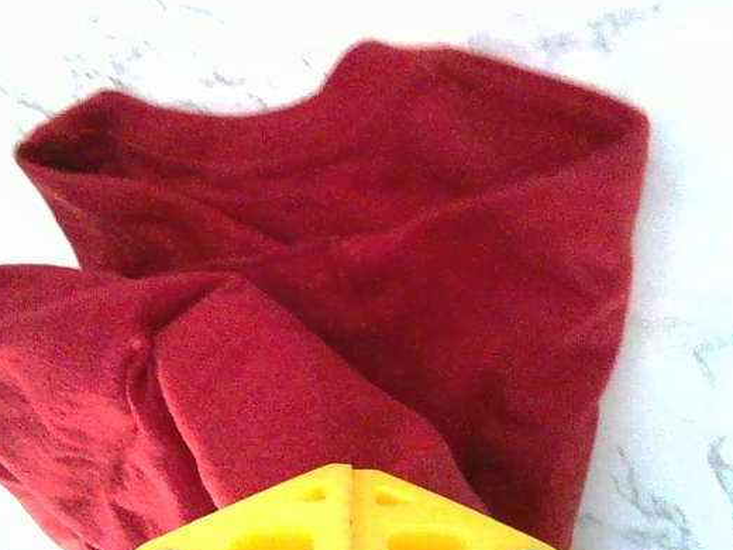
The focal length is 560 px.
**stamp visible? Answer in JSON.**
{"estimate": false}

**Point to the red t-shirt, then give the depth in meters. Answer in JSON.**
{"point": [362, 263], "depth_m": 0.183}

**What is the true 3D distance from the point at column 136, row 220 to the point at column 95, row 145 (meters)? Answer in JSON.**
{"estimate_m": 0.045}

